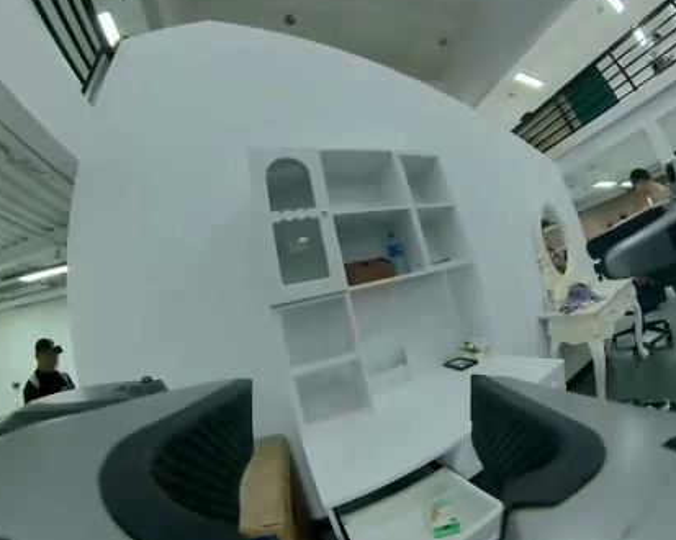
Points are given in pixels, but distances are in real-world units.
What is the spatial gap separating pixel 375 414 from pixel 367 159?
1.257 metres

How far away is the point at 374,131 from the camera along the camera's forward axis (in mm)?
1595

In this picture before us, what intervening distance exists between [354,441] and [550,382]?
2.559 feet

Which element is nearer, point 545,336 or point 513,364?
point 513,364

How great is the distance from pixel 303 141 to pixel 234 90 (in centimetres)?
67.4

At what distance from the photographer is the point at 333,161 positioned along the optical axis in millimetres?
1211

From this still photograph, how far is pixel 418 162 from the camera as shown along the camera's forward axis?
1.335 m

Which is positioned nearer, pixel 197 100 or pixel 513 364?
pixel 513 364

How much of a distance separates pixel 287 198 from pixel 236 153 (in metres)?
0.663

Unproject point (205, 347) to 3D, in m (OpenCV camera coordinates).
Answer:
(-0.644, 0.375, 1.119)

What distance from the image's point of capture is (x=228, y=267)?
3.988 feet

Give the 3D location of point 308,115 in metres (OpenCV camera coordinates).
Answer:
(-0.219, -1.046, 1.515)

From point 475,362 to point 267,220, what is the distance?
3.946ft

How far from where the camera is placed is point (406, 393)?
1.092m

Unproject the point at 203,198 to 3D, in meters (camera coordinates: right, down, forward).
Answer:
(-0.739, -0.382, 1.259)

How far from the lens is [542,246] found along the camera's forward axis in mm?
1673

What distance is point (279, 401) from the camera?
1.127 meters

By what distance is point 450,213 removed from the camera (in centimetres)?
126.3

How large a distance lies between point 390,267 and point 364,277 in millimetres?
139

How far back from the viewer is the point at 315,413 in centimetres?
111.4

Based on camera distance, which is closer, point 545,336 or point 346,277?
point 346,277
